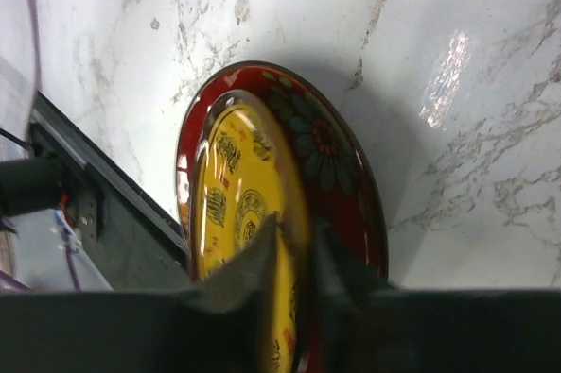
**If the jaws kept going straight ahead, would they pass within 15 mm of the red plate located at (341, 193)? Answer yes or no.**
no

